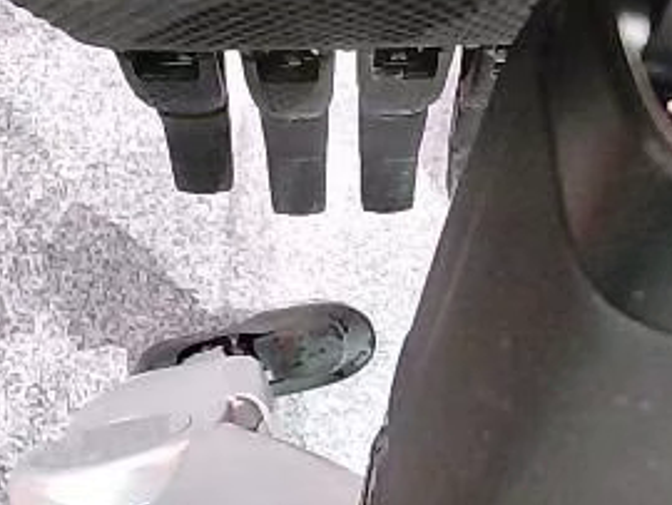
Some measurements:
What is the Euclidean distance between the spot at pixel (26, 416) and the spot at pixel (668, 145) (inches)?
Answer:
Estimated: 22.9in.
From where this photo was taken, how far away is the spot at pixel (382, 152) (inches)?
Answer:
It's 7.0in away.
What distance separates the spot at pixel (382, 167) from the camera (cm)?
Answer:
I'd say 18.3cm.
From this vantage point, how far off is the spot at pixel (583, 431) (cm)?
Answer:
Roughly 6.5cm.
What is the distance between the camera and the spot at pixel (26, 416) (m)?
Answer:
I'd estimate 0.557m.
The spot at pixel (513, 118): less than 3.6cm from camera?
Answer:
No
